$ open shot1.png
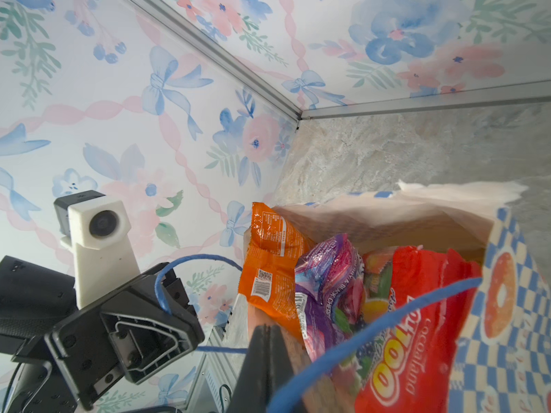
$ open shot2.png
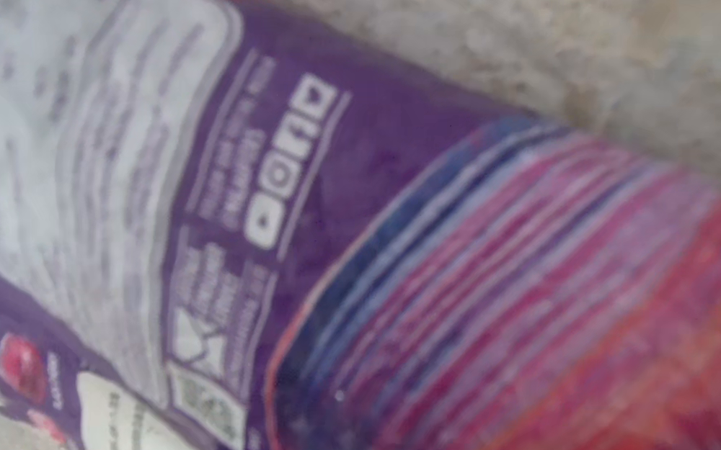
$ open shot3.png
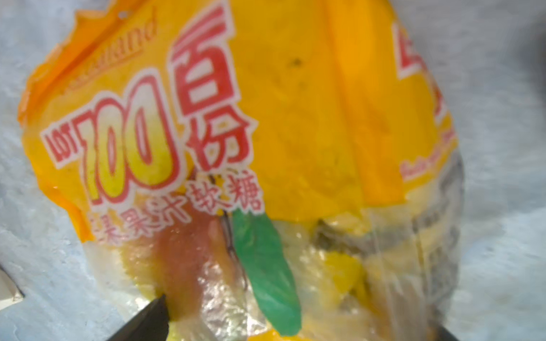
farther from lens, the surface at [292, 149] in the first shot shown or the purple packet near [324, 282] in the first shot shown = surface at [292, 149] in the first shot shown
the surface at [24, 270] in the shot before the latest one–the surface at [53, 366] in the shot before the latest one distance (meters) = 0.025
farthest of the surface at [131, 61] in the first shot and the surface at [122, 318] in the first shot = surface at [131, 61] in the first shot
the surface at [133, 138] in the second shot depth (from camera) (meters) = 0.056
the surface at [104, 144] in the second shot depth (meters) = 0.058
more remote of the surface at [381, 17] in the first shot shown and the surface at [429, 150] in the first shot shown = surface at [429, 150] in the first shot shown
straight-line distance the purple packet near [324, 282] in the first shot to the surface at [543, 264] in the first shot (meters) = 0.287
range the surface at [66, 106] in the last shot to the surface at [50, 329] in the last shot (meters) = 0.310
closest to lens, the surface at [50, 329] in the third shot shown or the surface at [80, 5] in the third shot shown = surface at [80, 5] in the third shot shown
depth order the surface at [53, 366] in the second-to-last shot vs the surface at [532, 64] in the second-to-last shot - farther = surface at [53, 366] in the second-to-last shot
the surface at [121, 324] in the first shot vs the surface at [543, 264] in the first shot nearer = surface at [121, 324] in the first shot
